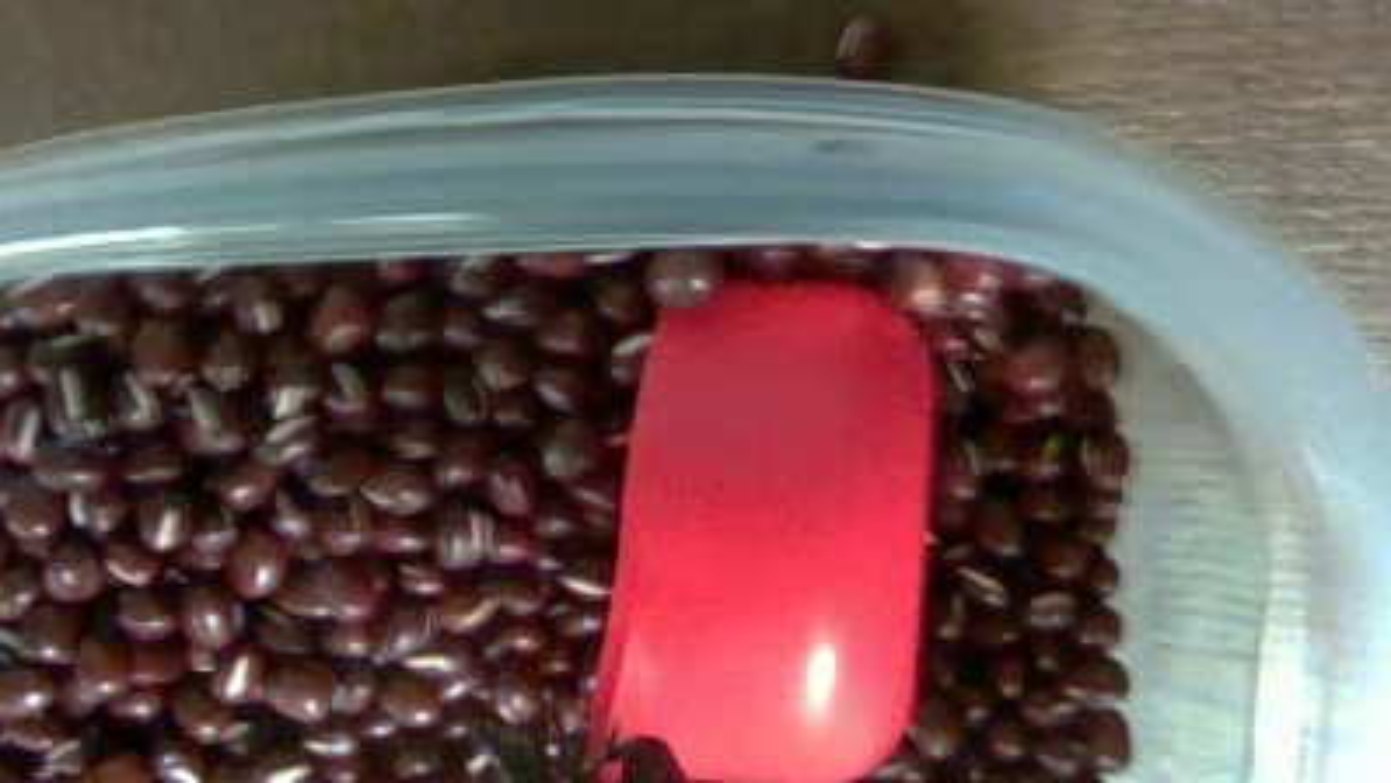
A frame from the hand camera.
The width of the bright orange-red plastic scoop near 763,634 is 3.0 centimeters.
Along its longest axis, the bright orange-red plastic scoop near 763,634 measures 5.0 centimeters.
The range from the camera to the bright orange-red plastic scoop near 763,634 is 11.0 centimeters.
